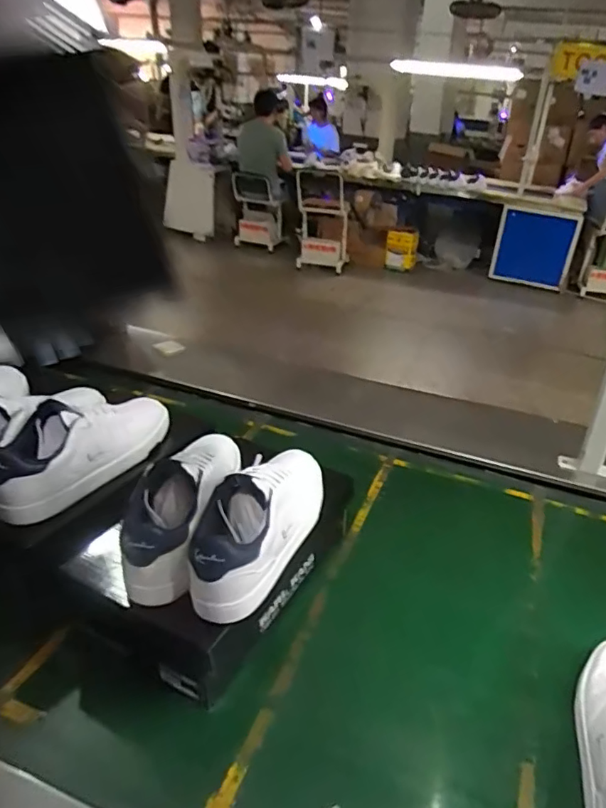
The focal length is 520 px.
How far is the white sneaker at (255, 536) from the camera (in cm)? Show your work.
Edge pixels: (304, 450), (195, 611)
Real size across the line of sight ≈ 24.5 cm
Size in the image = √((304 - 195)² + (611 - 450)²) = 194 px
Distance from the camera = focal length · real size / size in the image = 520 · 24.5 / 194 = 65.7 cm
